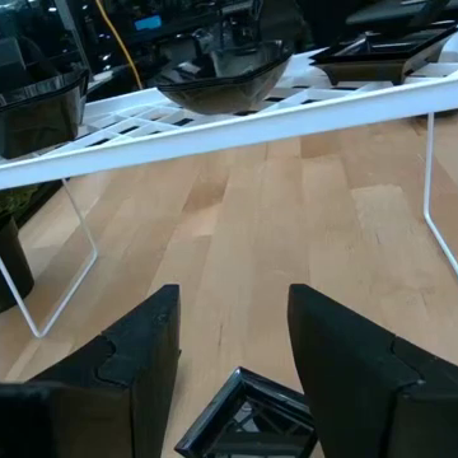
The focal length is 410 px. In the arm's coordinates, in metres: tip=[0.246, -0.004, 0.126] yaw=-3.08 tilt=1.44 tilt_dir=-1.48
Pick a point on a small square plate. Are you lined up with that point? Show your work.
Small square plate: pixel (249, 414)
Going straight down, the gripper lands: below the picture
Offset right in the picture ≈ -0.009 m
Offset up in the picture ≈ 0.073 m
Picture right, in the arm's axes = (cos(yaw), sin(yaw)) = (cos(-3.08), sin(-3.08)) = (-0.998, -0.062)
Picture up, in the arm's axes = (-sin(yaw), cos(yaw)) = (0.062, -0.998)
Move = offset right × picture right + offset up × picture up = -0.009 × (-0.998, -0.062) + 0.073 × (0.062, -0.998) = (0.014, -0.072) m
New position = tip + move = (0.246, -0.004) + (0.014, -0.072) = (0.260, -0.076) m
Length of the move = √(0.014² + (-0.072)²) = 0.073 m
Lined up (within 0.02 m)? 0.073 ≥ 0.02, so no
